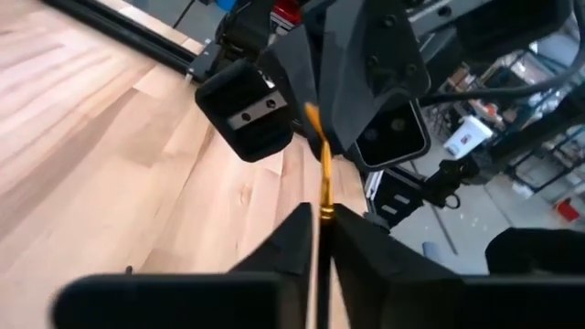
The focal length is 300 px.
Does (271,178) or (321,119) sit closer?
(321,119)

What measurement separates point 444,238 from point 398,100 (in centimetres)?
259.4

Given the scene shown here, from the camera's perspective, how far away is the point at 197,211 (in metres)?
0.37

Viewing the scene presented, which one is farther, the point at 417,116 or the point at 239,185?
the point at 239,185

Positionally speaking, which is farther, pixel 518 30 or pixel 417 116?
pixel 417 116

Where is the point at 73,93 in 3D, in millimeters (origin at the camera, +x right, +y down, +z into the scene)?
(-300, -100, 397)

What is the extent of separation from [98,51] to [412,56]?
537 millimetres

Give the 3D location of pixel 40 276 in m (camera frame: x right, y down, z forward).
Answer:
(-0.209, 0.090, 0.241)

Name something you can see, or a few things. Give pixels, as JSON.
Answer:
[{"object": "thin brush", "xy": [326, 186]}]

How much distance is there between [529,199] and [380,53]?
5.81m

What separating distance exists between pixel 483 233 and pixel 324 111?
3.36 meters

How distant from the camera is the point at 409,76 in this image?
144mm

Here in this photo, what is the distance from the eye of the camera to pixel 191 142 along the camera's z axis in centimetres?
45.2

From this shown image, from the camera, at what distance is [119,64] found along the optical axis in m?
0.49

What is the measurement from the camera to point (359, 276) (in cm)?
7.2

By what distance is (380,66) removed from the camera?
142 millimetres

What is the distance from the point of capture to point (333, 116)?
0.340 ft

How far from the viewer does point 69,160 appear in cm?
32.5
